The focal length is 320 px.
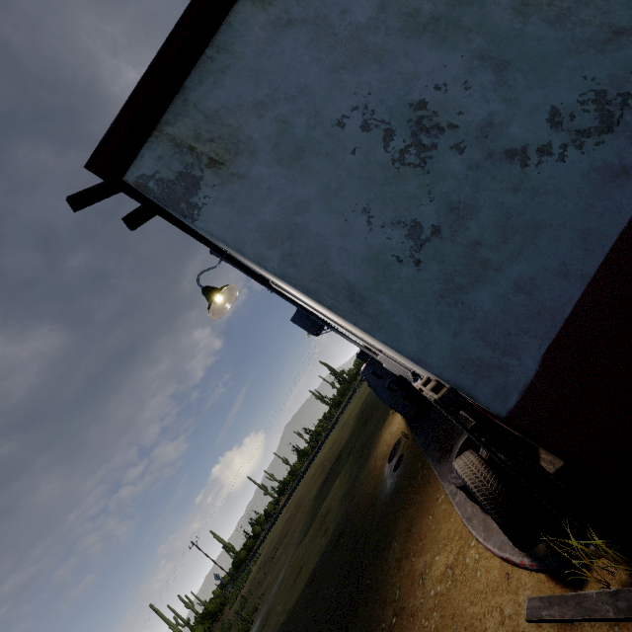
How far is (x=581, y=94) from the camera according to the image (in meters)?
2.01

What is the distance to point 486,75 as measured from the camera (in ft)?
6.92

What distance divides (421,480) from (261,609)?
45.7 feet

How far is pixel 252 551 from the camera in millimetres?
44844

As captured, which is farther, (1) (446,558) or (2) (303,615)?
(2) (303,615)

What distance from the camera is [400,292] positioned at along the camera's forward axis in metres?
2.05

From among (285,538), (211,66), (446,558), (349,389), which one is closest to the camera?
(211,66)

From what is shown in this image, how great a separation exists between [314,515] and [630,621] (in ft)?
48.4

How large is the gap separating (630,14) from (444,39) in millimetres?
1125

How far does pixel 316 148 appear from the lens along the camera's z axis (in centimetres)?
224

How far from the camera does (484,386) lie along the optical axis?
75.6 inches

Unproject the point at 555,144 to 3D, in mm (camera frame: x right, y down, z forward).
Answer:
(1515, -1084, 1999)

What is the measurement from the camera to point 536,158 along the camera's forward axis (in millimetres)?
2008

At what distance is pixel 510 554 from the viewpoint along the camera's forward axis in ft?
7.84

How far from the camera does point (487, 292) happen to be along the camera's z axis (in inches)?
77.6

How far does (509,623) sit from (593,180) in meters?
2.95

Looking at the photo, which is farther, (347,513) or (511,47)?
(347,513)

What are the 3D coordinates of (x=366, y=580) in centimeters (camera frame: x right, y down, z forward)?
(79, 409, 489)

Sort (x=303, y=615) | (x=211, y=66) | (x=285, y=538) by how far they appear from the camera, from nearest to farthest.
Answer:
1. (x=211, y=66)
2. (x=303, y=615)
3. (x=285, y=538)

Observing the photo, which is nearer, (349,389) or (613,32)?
(613,32)

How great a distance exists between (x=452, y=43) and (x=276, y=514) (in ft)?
150

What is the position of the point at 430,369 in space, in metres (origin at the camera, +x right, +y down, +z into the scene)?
(0.71, 0.34, 1.98)

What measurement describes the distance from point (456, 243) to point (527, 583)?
2.40m
